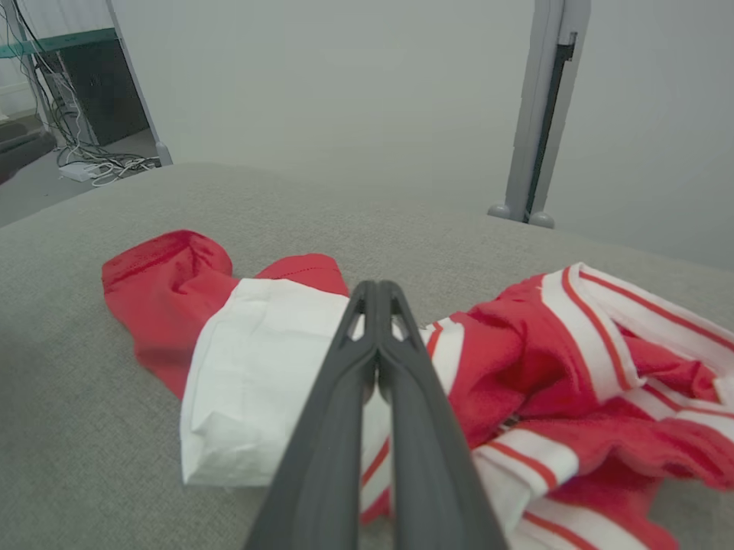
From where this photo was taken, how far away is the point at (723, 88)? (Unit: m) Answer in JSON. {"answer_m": 0.40}
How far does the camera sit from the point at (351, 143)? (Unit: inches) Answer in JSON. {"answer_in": 29}
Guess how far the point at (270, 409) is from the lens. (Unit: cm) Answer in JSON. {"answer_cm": 13}
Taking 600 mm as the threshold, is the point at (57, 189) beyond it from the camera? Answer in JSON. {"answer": true}
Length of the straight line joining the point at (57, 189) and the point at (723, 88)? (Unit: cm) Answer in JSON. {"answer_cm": 190}
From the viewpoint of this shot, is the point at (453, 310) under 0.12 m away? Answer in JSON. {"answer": false}
